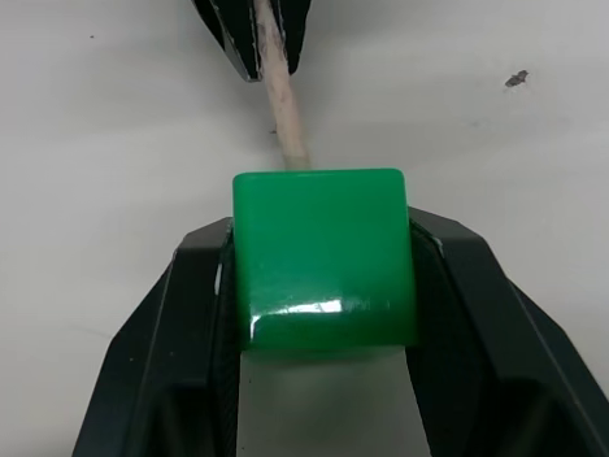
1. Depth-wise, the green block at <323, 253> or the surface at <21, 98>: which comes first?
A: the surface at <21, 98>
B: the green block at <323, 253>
B
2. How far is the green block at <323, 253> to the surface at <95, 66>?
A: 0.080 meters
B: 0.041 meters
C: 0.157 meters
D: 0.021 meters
A
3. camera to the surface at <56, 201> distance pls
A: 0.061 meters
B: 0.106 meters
B
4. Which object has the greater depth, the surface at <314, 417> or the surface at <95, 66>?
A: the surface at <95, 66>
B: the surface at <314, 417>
A
